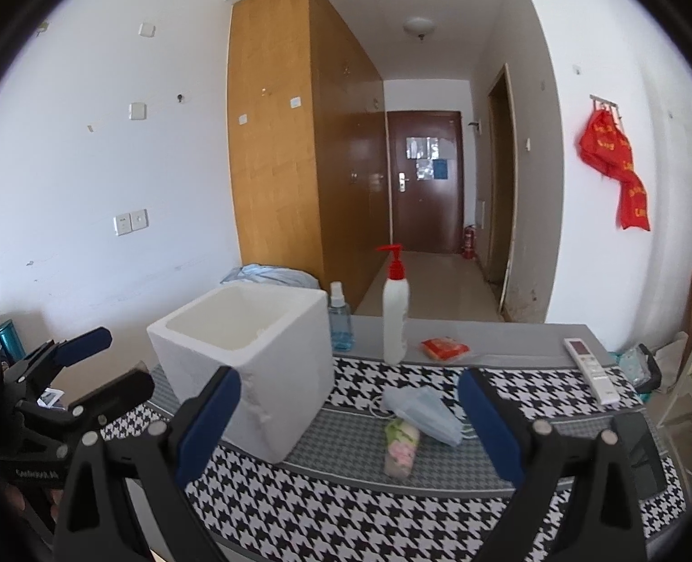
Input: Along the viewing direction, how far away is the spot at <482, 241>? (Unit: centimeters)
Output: 293.2cm.
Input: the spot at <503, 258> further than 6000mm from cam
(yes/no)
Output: No.
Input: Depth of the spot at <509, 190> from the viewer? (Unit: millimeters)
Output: 2252mm.
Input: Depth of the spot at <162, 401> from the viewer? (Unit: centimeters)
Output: 36.6cm.
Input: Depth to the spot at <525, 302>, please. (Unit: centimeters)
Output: 152.3cm.
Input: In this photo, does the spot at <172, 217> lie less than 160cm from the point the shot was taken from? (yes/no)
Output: Yes.
